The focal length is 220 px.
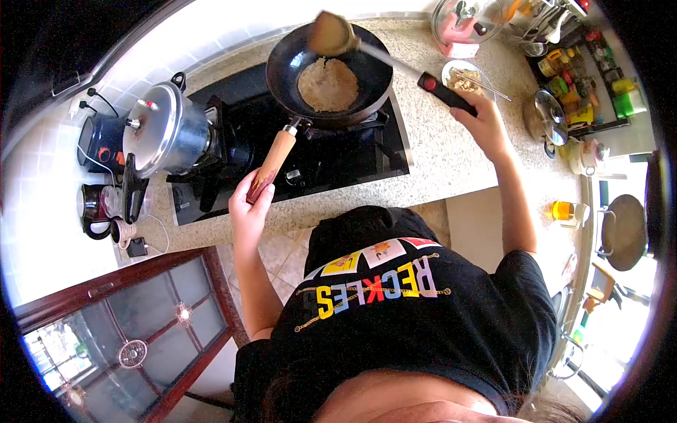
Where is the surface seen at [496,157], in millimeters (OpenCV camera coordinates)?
(240, -72, 242)

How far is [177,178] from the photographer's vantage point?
586 mm

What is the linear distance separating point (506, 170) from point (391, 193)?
0.340m

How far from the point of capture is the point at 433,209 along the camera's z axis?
49.98 inches

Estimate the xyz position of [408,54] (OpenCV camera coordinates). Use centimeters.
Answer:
(24.3, -47.9, 53.1)

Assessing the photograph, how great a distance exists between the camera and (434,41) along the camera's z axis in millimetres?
528

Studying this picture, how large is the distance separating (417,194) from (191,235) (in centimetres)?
70.5

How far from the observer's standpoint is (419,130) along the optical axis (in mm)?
545

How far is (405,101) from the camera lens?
0.540 metres

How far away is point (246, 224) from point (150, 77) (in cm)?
80.5

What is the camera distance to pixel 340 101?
487 mm

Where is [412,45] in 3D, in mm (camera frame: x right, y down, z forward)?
(267, -532, 533)

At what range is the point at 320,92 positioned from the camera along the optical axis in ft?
1.608

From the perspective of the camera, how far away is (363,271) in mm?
231

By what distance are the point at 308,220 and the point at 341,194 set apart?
11.0 centimetres

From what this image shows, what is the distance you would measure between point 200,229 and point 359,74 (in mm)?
645

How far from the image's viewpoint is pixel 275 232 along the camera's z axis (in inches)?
23.01
